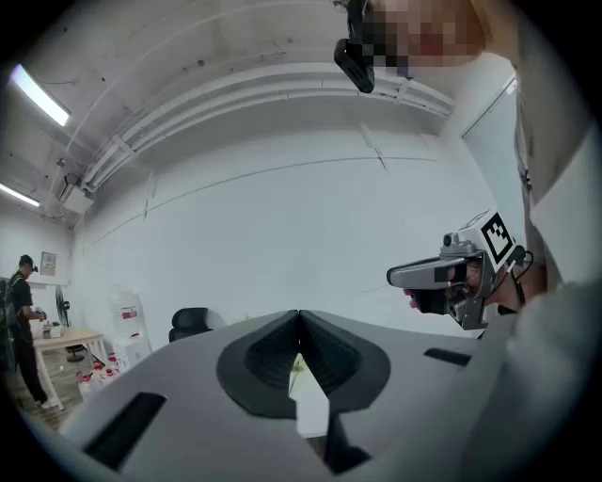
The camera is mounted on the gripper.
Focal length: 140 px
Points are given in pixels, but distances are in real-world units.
Prompt: What distance is there between the spot at pixel 179,246 and the spot at pixel 368,233?
Response: 149 cm.

Prompt: What distance is there between the spot at pixel 326,205 and the spot at pixel 223,207?
Response: 80 cm.

Prompt: What distance is there between the spot at pixel 193,185 and the spot at pixel 206,266?
Response: 77 cm.

Prompt: Camera-to-spot at pixel 368,233 range?
Response: 96 cm.

Prompt: When you look at this photo, can you tell me which of the two, the spot at pixel 326,205 or the spot at pixel 245,139, is positioned farther away from the camera that took it?
Response: The spot at pixel 245,139.

